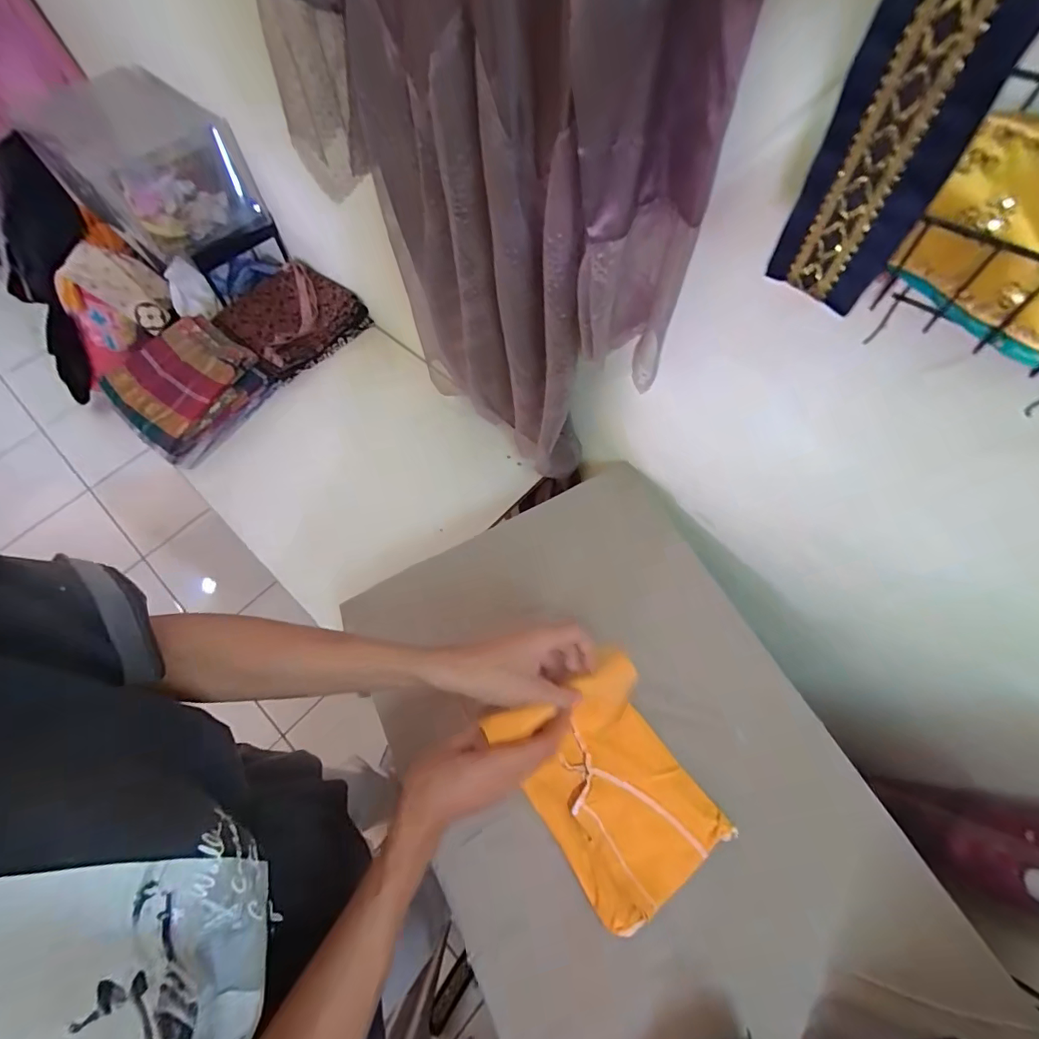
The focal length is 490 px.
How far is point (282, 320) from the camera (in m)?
1.03
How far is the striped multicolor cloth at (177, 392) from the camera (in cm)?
96.8
